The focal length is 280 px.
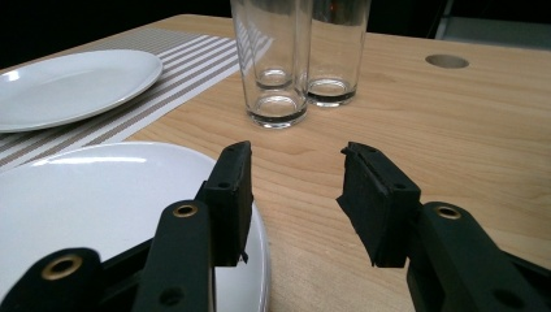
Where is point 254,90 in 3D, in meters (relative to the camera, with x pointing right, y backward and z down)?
(-0.016, -0.232, -0.055)

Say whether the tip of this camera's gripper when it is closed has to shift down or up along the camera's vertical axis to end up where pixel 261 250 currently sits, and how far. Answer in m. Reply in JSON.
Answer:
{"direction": "down", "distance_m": 0.034}

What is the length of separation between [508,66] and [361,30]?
0.224 m

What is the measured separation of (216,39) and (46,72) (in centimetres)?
24.2

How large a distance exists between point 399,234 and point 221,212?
1.92 inches

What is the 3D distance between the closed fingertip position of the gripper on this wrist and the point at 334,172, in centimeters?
9.8

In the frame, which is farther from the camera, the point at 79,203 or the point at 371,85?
the point at 371,85

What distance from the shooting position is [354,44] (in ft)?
0.799

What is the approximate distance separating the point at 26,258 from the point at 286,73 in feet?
0.656

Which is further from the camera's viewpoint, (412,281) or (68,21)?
(68,21)

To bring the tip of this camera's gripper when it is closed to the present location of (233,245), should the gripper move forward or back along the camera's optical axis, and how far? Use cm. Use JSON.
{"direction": "back", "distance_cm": 3.4}

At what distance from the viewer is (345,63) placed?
25.2 centimetres

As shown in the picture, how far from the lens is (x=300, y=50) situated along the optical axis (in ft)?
0.701

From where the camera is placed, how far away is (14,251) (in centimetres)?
15.7

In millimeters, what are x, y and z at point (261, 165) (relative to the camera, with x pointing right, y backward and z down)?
(-9, -213, 7)

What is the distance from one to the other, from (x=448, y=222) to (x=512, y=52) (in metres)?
0.436

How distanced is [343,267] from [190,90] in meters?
0.256

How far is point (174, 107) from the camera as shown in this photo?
0.955 ft

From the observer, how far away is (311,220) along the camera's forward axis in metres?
0.171

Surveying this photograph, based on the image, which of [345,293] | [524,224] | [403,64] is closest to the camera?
[345,293]

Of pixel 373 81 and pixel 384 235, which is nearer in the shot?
pixel 384 235

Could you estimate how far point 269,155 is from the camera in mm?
222

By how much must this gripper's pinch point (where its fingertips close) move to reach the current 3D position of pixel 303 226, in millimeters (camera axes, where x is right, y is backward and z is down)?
(8, -55, 33)

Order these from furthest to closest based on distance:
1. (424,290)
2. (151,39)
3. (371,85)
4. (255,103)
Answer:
(151,39) → (371,85) → (255,103) → (424,290)

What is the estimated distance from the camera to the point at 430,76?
324mm

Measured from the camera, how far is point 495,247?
5.8 cm

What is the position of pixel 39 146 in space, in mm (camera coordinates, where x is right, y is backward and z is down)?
(-206, -245, -9)
